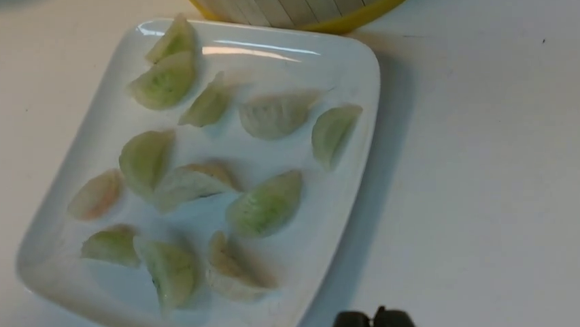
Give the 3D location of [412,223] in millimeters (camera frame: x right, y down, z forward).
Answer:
(77, 38, 381)

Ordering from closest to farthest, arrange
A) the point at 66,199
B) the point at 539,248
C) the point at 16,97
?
the point at 539,248, the point at 66,199, the point at 16,97

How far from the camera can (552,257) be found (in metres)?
0.34

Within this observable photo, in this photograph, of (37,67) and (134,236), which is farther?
(37,67)

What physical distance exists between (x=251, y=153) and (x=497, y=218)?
0.583ft

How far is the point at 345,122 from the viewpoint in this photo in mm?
415

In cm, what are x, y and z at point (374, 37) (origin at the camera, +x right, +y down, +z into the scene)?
(6.2, -9.2, 45.2)

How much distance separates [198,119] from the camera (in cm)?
45.9

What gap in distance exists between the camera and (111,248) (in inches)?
17.58

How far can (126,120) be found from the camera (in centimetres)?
50.2

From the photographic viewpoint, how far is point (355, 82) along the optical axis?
1.389ft

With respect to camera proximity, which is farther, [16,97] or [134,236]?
[16,97]

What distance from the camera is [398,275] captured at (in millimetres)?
371

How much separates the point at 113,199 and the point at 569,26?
1.119 ft

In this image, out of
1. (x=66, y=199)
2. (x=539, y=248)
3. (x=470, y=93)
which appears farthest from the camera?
(x=66, y=199)

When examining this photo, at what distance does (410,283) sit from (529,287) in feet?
0.23

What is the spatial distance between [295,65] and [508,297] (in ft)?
0.74

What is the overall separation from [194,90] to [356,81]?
0.14m

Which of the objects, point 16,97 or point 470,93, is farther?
point 16,97

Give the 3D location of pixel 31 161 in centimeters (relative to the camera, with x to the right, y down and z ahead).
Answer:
(-21.0, -0.1, 53.3)

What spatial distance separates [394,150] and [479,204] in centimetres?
6.9

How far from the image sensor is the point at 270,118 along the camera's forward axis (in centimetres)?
43.4

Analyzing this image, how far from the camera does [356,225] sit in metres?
0.40
